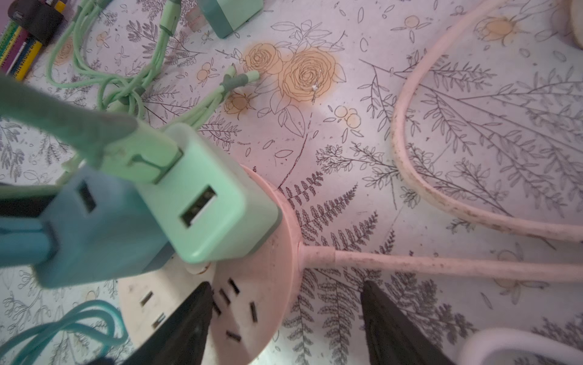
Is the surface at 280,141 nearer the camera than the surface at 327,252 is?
No.
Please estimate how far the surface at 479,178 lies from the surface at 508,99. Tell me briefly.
I'd say 4.7 cm.
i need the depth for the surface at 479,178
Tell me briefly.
It's about 11.0 cm away.
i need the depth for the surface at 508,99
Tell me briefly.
That's 11.5 cm.
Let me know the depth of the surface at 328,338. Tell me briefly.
10.9 cm.
